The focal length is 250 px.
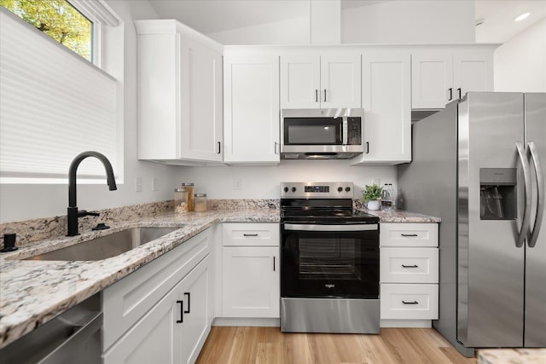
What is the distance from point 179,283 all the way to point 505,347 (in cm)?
215

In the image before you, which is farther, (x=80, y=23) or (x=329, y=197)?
(x=329, y=197)

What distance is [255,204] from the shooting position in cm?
265

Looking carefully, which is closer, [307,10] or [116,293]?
[116,293]

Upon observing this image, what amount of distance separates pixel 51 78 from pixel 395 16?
3.02m

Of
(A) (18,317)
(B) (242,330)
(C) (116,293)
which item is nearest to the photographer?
(A) (18,317)

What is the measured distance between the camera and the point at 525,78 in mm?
3215

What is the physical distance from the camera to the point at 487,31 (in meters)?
3.31

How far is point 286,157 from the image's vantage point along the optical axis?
8.20 ft

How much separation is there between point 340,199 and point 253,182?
0.91 meters

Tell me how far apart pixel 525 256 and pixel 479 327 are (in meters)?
0.56

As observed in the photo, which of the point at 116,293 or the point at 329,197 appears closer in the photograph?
the point at 116,293

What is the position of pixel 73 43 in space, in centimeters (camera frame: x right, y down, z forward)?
(-124, -86, 158)

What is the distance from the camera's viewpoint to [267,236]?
203cm

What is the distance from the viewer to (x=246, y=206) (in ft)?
8.70

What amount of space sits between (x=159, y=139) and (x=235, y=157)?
0.65 m

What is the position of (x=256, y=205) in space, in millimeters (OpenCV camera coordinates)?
(-174, 250, 2645)

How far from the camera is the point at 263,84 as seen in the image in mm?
2293

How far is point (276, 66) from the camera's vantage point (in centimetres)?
228

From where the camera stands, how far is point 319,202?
2.53m

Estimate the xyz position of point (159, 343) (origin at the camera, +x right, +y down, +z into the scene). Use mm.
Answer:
(-492, 697, 1093)

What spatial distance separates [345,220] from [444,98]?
4.79 feet

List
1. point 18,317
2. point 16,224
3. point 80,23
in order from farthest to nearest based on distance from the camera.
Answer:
point 80,23 → point 16,224 → point 18,317
